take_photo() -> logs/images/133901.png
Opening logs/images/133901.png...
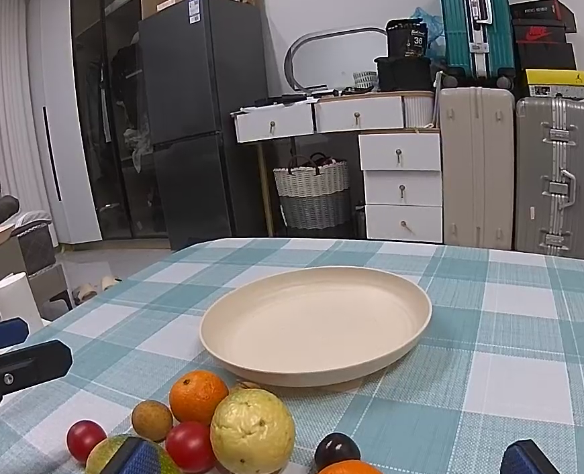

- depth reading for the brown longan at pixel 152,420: 25 cm.
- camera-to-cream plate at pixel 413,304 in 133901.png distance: 37 cm.
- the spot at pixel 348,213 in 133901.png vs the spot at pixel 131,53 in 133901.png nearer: The spot at pixel 348,213 in 133901.png.
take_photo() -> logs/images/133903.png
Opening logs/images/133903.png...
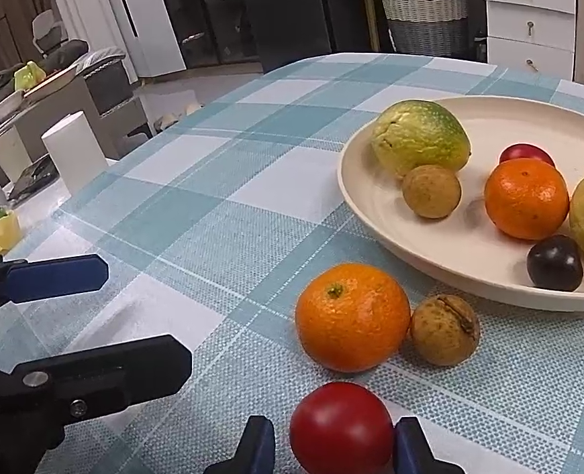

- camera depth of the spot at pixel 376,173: 24 cm.
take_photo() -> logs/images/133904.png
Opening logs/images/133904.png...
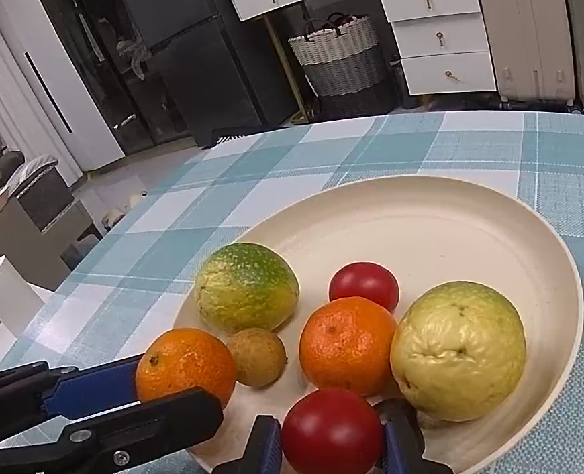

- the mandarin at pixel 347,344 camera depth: 16 cm.
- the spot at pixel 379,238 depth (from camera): 25 cm.
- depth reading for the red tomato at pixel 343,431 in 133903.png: 10 cm.
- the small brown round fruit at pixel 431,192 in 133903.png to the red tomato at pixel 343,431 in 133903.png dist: 13 cm.
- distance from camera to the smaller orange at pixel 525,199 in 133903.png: 17 cm.
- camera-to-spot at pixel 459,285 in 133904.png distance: 14 cm.
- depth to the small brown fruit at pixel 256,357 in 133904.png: 18 cm.
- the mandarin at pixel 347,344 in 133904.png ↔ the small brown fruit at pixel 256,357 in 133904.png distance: 5 cm.
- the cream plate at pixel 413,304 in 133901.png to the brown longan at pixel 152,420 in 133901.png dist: 25 cm.
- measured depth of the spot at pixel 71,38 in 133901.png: 272 cm.
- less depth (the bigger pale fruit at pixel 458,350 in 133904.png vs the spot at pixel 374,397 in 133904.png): The bigger pale fruit at pixel 458,350 in 133904.png.
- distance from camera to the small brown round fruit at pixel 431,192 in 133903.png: 20 cm.
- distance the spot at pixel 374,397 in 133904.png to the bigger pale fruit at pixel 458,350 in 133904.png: 5 cm.
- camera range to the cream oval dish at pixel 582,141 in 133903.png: 24 cm.
